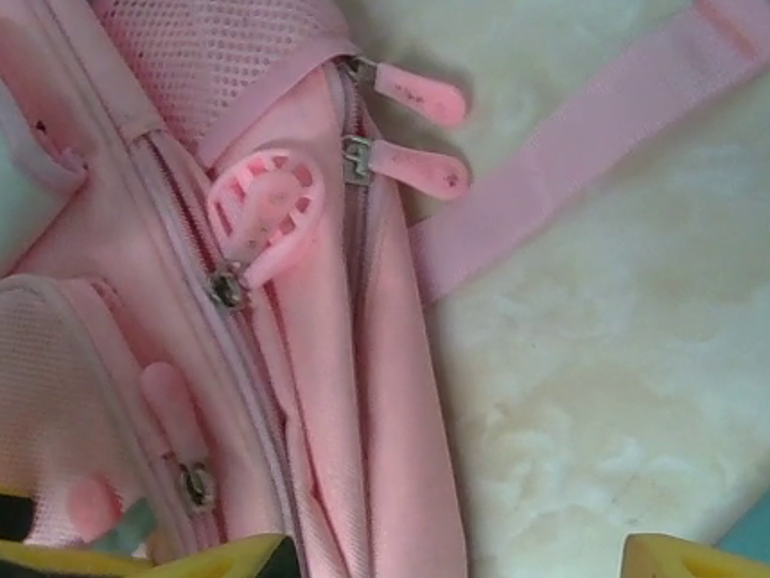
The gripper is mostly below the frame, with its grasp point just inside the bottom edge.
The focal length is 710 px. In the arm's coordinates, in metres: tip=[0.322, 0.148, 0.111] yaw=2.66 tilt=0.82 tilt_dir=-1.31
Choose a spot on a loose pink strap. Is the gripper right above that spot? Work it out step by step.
Loose pink strap: at (598, 133)
Going straight down, the gripper lands at: (691, 483)
Gap right in the image ~ -0.020 m
Gap up in the image ~ 0.093 m
Image right, in the arm's axes = (cos(yaw), sin(yaw)) = (cos(2.66), sin(2.66)) = (-0.886, 0.463)
Image up, in the arm's axes = (-sin(yaw), cos(yaw)) = (-0.463, -0.886)
Move = gap right * image right + gap up * image up = -0.020 * (-0.886, 0.463) + 0.093 * (-0.463, -0.886) = (-0.025, -0.092) m
Target = tip + move = (0.322, 0.148) + (-0.025, -0.092) = (0.297, 0.056) m
Length of the move = sqrt((-0.025)**2 + (-0.092)**2) = 0.095 m
Lined up (within 0.02 m)? 0.095 >= 0.02, so no
